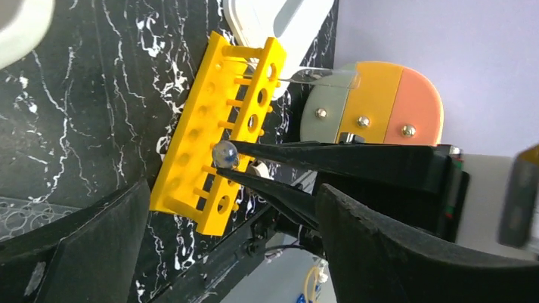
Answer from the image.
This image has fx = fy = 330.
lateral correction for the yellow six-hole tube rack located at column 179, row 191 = Left.
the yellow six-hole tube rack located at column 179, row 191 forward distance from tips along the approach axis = 130 mm.
